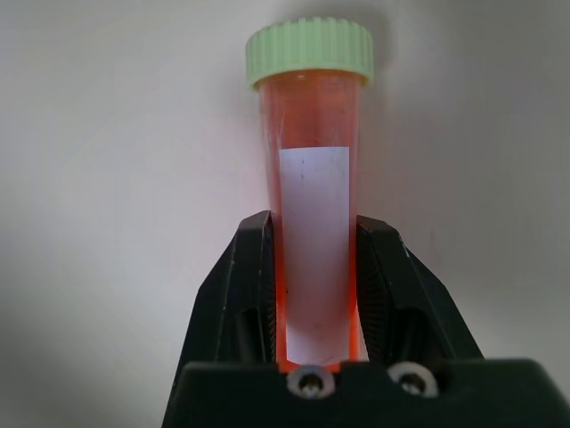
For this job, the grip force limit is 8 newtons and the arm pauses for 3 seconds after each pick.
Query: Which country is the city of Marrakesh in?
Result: Marrakesh is in Morocco.
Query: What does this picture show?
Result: A black gripper has its two fingers on either side of an orange-red tube with a pale green cap and a blank whitish label.
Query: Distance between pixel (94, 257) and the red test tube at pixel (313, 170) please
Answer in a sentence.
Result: The distance is about 0.099 m.
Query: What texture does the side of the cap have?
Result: The side of the cap has vertical ridges all the way around.
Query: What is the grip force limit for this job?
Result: The grip force limit is 8 newtons.
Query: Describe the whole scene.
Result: A capped, orange-red tube with a plain pale label is between the two dark fingers of a gripper. Two round metal fasteners show on the gripper at the bottom of the view. The background is a plain greyish-white surface with soft shadows.
